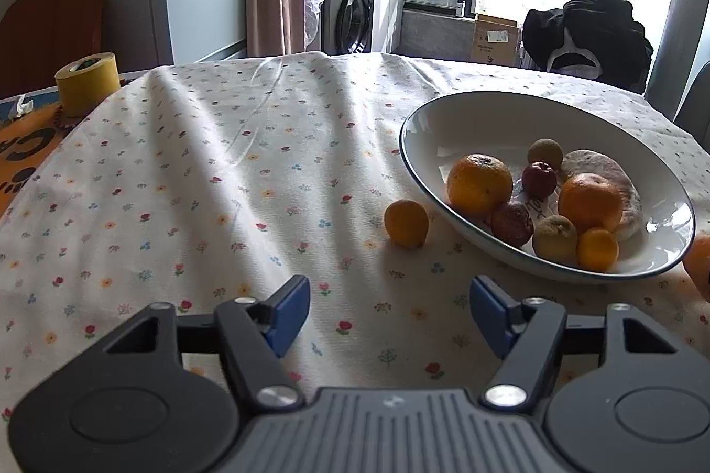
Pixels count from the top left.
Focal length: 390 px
Supposing the image were spun a quarter turn four times, would the small orange at (x=479, y=184) lie to the left or right of the yellow tape roll at (x=88, y=80)?
Right
From the camera's viewpoint, should the brown round fruit at (x=537, y=177) be moved right or left to close the sideways gap to the yellow tape roll at (x=88, y=80)?
Left
If the yellow tape roll at (x=88, y=80) and the small orange at (x=479, y=184) swapped places, would the yellow tape roll at (x=88, y=80) end up farther from the camera than it is now?
No
